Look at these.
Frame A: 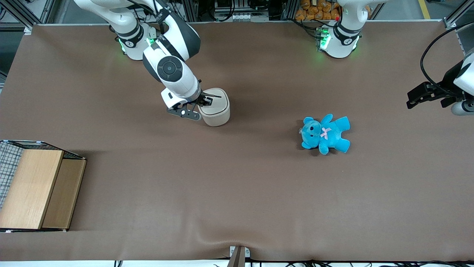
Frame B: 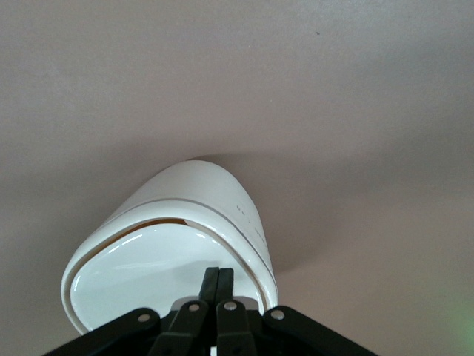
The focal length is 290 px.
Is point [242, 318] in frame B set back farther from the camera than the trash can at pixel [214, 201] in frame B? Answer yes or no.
No.
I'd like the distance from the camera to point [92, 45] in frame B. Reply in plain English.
The estimated depth of point [92, 45] in frame B from the camera is 24.9 centimeters.
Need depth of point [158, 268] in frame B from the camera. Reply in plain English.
The range from the camera to point [158, 268] in frame B is 16.4 centimeters.
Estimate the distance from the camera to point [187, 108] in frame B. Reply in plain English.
As far as I can tell, point [187, 108] in frame B is 26.7 centimeters from the camera.
